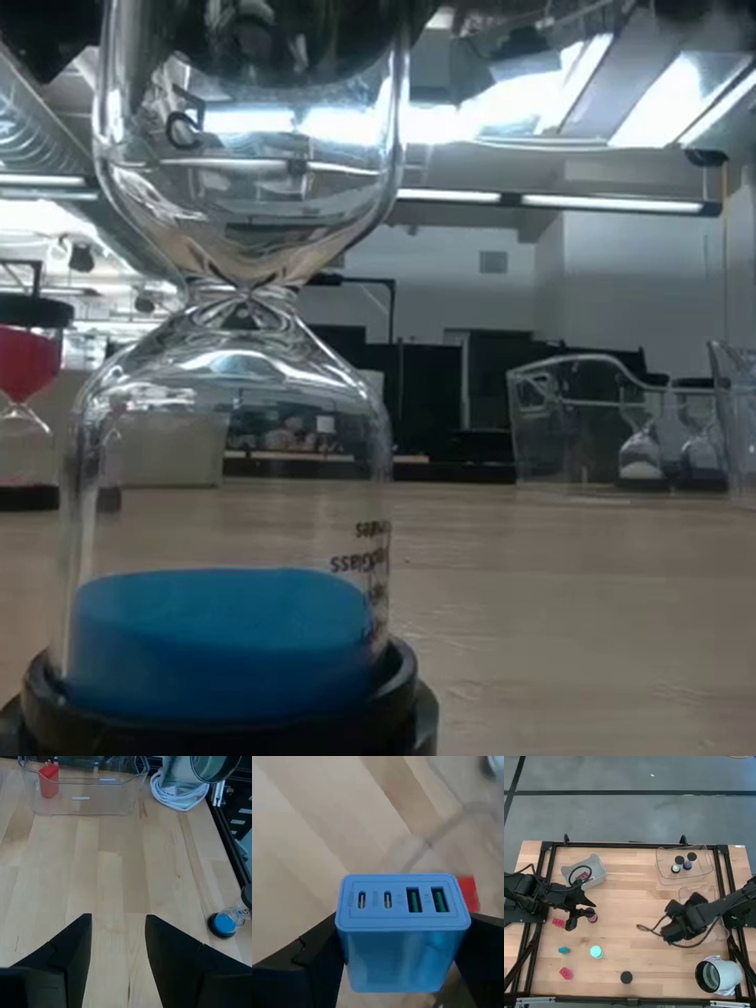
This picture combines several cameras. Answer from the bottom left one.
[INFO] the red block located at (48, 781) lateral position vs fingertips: left 10.1 cm
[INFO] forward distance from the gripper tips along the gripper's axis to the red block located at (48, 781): 36.5 cm
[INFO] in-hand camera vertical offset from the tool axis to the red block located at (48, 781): up 9.2 cm
